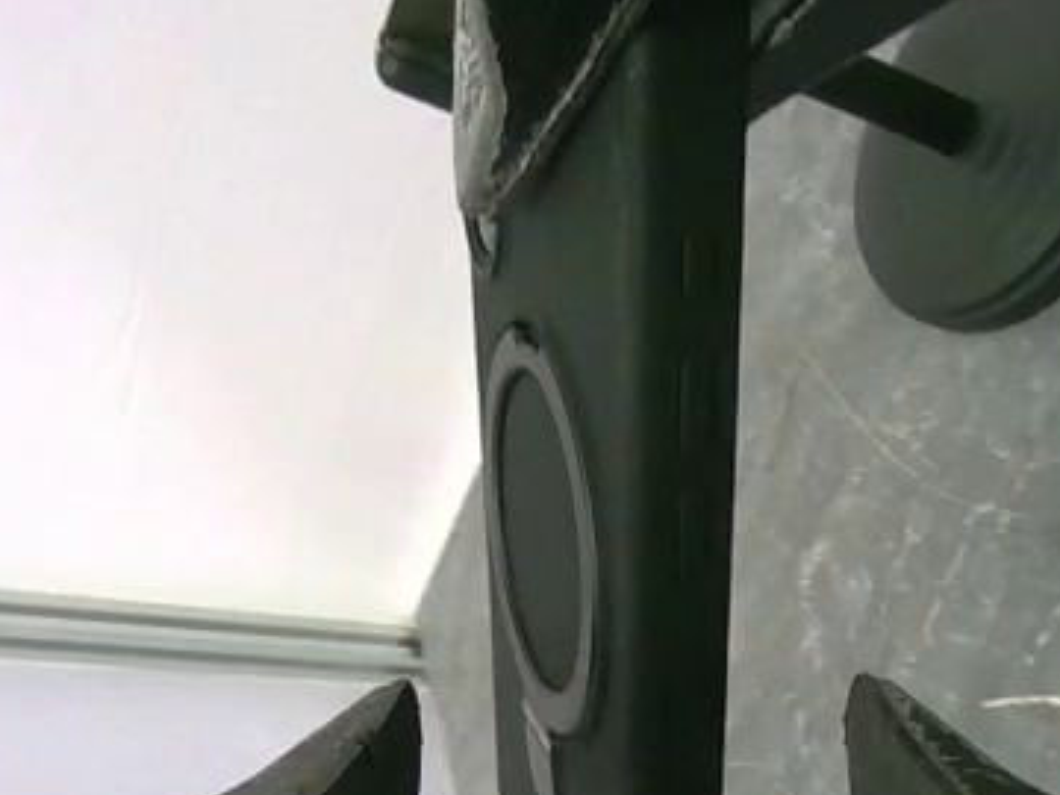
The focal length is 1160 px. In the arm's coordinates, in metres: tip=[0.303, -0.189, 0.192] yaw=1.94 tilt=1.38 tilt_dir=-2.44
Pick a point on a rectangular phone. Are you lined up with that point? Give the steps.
Rectangular phone: pixel (610, 263)
Spot straight below the gripper: (636, 704)
Offset right in the image ~ 0.039 m, after correcting for the viewing angle (in raw pixels, the point is left of the landing spot)
Offset up in the image ~ 0.036 m
Image right, in the arm's axes = (cos(yaw), sin(yaw)) = (cos(1.94), sin(1.94)) = (-0.361, 0.933)
Image up, in the arm's axes = (-sin(yaw), cos(yaw)) = (-0.933, -0.361)
Move = offset right * image right + offset up * image up = 0.039 * (-0.361, 0.933) + 0.036 * (-0.933, -0.361) = (-0.048, 0.023) m
New position = tip + move = (0.303, -0.189) + (-0.048, 0.023) = (0.255, -0.166) m
Distance to move = sqrt((-0.048)**2 + 0.023**2) = 0.053 m
Lined up (within 0.02 m)? 0.053 >= 0.02, so no
